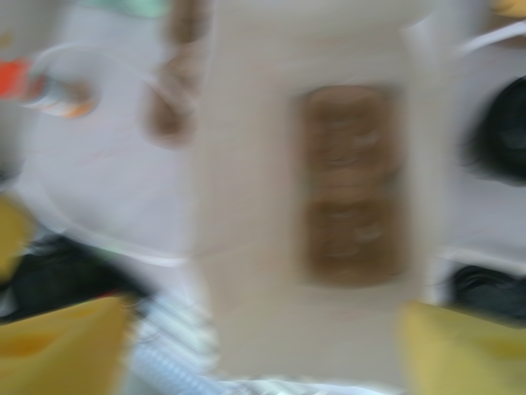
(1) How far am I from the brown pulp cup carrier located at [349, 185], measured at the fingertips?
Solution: 27.0 cm
